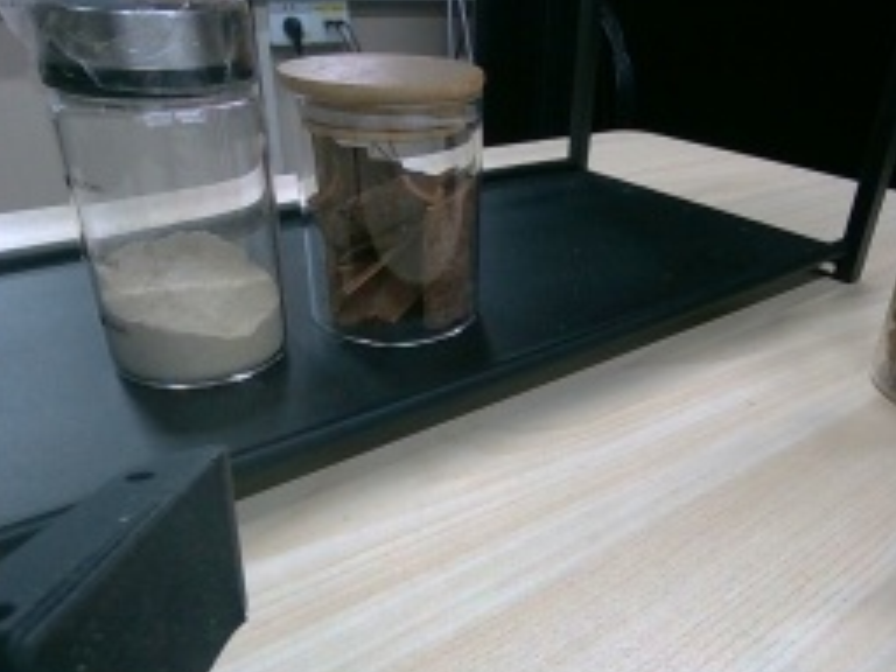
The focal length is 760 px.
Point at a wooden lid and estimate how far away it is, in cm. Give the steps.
Position in the image: (358, 78)
Edge pixels: (281, 80), (481, 80)
Span in the image = 481 − 281 = 200 px
Real span ≈ 6.1 cm
Distance = focal length × real span ÷ span in the image = 760 × 6.1 ÷ 200 = 23.2 cm
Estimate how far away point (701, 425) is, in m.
0.25
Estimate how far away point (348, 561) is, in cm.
19.0
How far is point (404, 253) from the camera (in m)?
0.26
